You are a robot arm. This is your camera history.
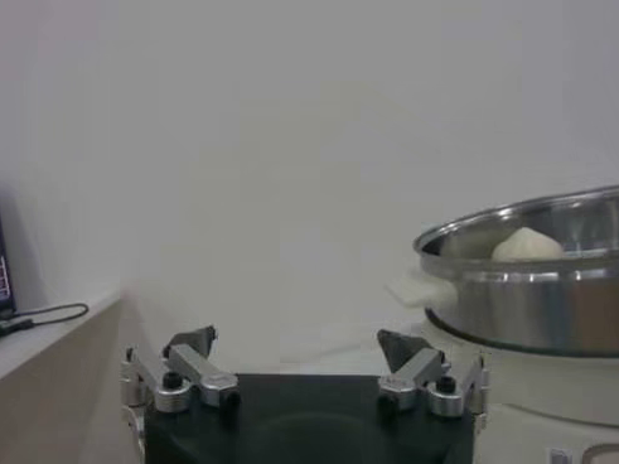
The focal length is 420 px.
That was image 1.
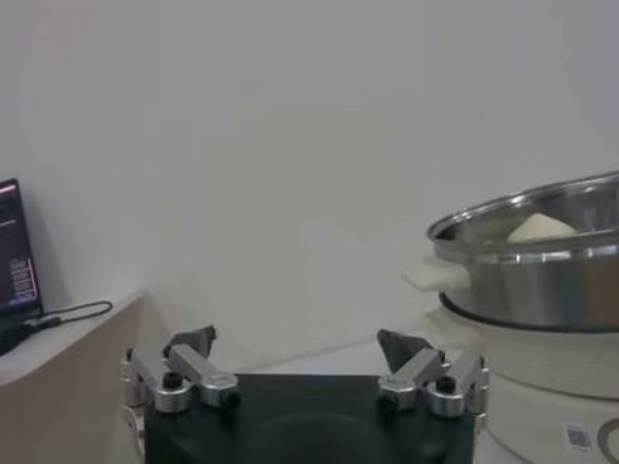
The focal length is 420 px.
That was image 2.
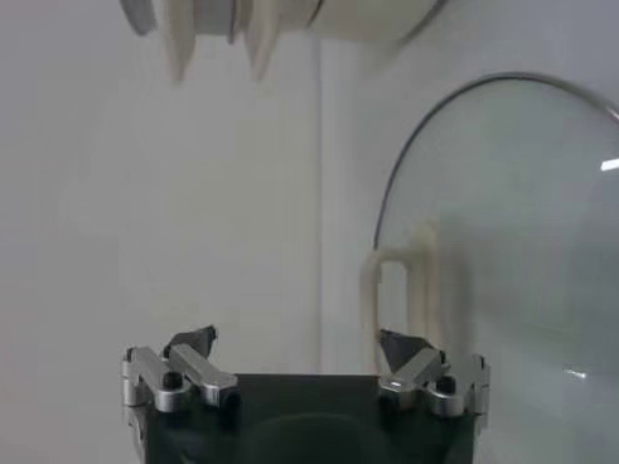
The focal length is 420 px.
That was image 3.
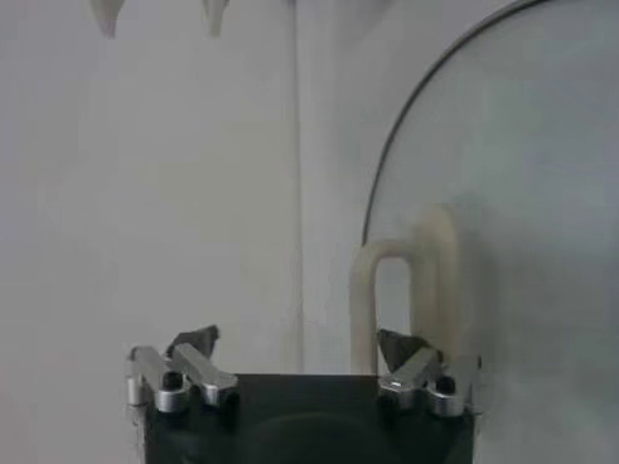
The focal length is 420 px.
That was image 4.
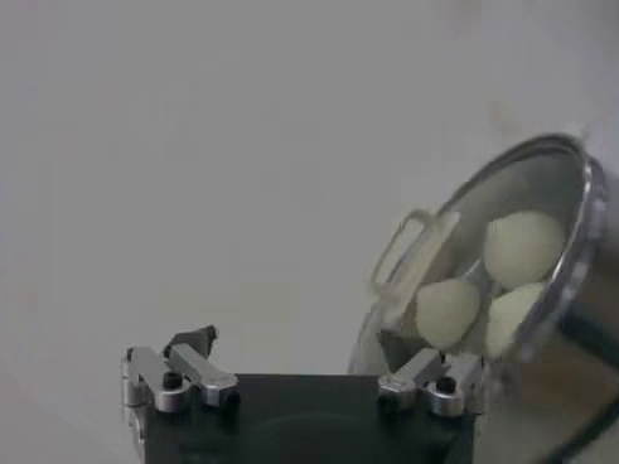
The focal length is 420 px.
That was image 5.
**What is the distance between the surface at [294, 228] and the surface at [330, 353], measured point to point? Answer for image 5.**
Just about 8.3 inches.

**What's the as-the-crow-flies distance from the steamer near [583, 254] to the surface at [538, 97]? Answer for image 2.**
20.1 inches

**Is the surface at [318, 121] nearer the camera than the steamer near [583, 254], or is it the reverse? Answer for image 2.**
That would be the steamer near [583, 254].

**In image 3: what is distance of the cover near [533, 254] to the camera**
Roughly 9.1 inches.

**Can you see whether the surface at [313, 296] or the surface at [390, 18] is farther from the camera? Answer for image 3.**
The surface at [313, 296] is farther.

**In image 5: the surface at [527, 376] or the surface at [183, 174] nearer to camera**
It's the surface at [527, 376].

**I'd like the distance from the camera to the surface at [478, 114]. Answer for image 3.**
Roughly 10.7 inches.

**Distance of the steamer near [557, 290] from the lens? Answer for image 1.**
Depth: 11.3 inches.

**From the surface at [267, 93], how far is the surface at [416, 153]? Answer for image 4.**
It comes to 11.9 inches.

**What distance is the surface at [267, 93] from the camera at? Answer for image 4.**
20.6 inches or so.

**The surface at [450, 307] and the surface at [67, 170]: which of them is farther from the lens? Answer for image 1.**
The surface at [67, 170], by depth.

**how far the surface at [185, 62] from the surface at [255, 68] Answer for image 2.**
approx 4.8 inches

